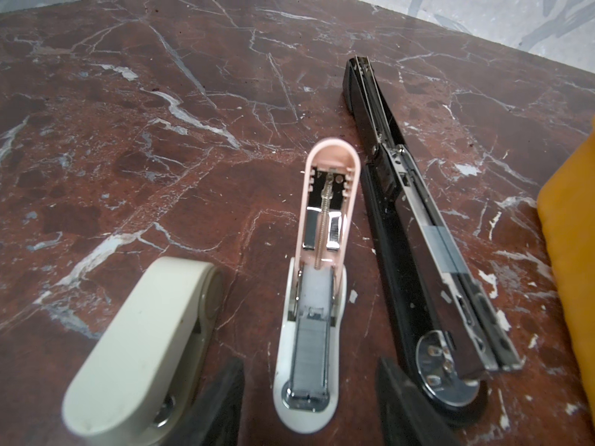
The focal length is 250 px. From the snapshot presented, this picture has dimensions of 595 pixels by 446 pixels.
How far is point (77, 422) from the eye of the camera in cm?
6.9

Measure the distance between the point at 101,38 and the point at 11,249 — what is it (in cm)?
28.0

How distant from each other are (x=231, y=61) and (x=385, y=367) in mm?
322

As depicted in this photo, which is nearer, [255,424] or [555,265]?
[255,424]

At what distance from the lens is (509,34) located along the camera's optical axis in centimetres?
42.6

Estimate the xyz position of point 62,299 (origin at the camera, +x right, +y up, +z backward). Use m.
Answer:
(-0.116, -0.035, -0.129)

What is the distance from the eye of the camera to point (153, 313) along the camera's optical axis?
0.093m

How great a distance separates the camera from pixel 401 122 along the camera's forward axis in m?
0.246

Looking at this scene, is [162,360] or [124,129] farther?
[124,129]

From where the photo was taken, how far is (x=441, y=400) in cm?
10.3

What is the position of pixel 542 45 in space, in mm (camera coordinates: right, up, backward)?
(415, 281, -410)

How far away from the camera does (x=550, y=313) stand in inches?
5.44

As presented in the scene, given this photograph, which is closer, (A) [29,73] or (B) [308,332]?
(B) [308,332]

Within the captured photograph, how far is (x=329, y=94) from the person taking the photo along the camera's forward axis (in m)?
0.267

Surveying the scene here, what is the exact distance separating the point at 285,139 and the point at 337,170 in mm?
125

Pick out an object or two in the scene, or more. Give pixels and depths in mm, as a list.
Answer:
- closed cream mini stapler [144, 347]: 84 mm
- pink-and-white mini stapler [312, 293]: 117 mm

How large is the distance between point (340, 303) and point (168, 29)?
1.304 feet

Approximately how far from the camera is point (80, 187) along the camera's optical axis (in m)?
0.171
